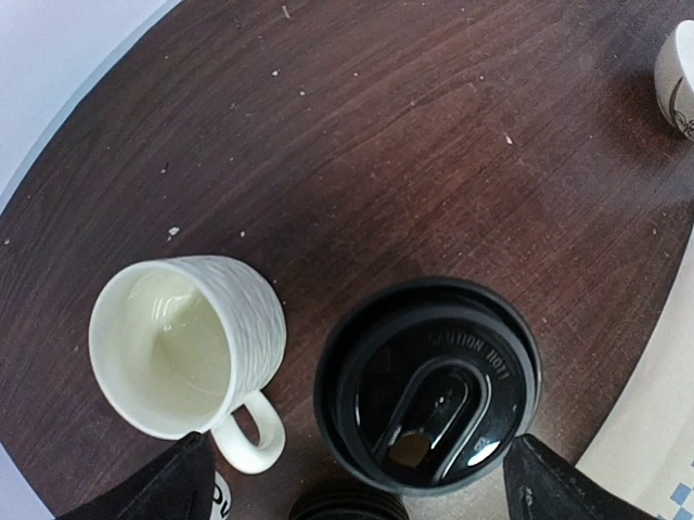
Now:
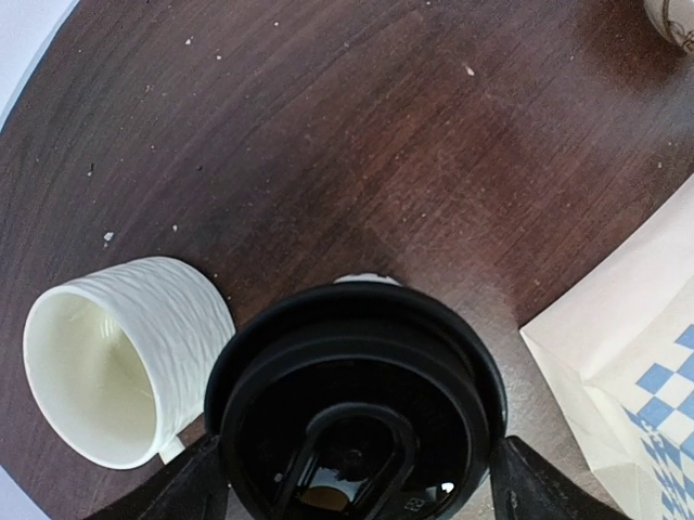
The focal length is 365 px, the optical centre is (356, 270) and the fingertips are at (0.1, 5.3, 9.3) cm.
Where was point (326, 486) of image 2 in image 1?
[413, 435]
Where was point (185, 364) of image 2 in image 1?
[255, 348]
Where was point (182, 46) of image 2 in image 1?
[269, 75]
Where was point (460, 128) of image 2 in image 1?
[496, 186]
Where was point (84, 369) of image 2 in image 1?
[133, 346]
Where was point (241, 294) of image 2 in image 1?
[295, 300]
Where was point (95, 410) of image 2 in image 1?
[143, 384]
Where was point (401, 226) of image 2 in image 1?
[441, 261]
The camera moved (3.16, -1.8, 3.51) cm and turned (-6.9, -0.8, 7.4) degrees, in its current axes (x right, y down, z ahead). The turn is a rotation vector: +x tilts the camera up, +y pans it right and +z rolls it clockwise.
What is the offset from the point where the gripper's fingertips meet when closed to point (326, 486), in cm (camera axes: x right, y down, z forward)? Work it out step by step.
Same point in image 1: (413, 435)
Lens distortion: too large to triangulate
Depth by eye ≈ 9.1 cm
Right of the camera ≈ -0.8 cm
Down from the camera ≈ 6.2 cm
From the fingertips = (right, down, depth) - fingertips = (-0.8, 6.2, 9.1) - (0.1, 5.3, 9.3) = (-0.9, 0.9, -0.2) cm
Between the fingers? yes
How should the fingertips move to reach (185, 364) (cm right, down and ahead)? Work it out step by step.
Same point in image 1: (255, 348)
Lens distortion: too large to triangulate
Depth by eye ≈ 14.8 cm
Right of the camera ≈ -7.7 cm
Down from the camera ≈ 4.2 cm
From the fingertips = (right, down, depth) - fingertips = (-7.7, 4.2, 14.8) - (0.1, 5.3, 9.3) = (-7.8, -1.1, 5.5) cm
Between the fingers? no
